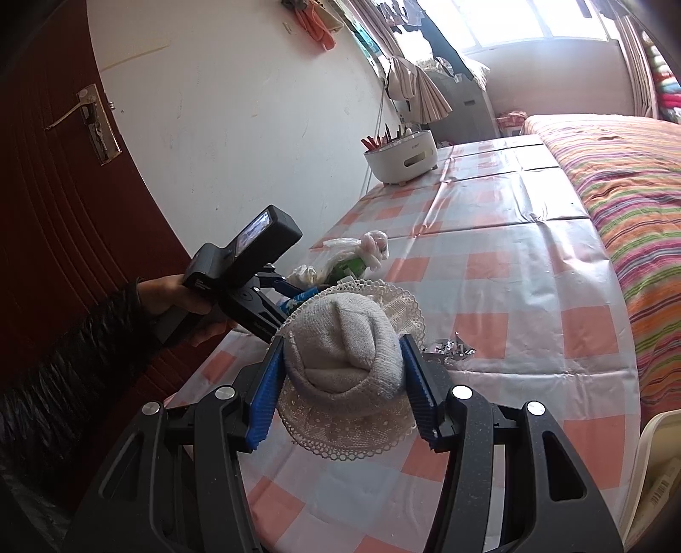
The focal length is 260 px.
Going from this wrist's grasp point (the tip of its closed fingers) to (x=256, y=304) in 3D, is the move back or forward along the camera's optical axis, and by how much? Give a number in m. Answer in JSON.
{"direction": "forward", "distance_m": 0.115}

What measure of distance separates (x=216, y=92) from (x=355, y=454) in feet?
2.955

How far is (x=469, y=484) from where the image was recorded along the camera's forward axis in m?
0.039

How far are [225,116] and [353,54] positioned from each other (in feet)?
3.388

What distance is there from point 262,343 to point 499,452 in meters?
0.327

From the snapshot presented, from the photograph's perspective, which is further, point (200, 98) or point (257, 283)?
point (200, 98)

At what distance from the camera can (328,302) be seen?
109 mm

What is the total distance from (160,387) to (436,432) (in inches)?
21.07

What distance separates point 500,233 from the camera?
0.325m

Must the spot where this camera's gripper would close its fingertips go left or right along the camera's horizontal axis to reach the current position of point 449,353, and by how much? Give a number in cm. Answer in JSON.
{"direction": "right", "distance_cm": 9.6}

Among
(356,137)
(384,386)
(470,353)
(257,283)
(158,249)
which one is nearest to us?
(384,386)

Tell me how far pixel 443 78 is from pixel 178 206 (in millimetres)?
1920

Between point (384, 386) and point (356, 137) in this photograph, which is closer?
point (384, 386)

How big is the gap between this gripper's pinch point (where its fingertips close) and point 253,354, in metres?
0.266

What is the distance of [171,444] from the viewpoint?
0.055m

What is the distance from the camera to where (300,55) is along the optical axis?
2.678ft

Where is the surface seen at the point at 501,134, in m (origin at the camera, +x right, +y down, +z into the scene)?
(1.350, -1.228, 1.676)

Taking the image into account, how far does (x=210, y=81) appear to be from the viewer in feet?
1.830

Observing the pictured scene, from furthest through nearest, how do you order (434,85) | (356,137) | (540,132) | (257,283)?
(434,85)
(356,137)
(540,132)
(257,283)

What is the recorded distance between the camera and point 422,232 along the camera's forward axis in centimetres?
42.7

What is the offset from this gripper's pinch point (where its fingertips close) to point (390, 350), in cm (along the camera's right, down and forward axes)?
(1.7, -1.0, -3.5)

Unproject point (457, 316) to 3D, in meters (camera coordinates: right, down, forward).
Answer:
(0.119, 0.039, 0.250)

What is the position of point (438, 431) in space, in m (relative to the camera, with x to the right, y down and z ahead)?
(0.027, 0.043, 0.060)

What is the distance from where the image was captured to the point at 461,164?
648 mm

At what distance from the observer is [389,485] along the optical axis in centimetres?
14.3

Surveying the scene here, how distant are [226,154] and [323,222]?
425 mm

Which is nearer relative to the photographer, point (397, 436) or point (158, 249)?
point (397, 436)
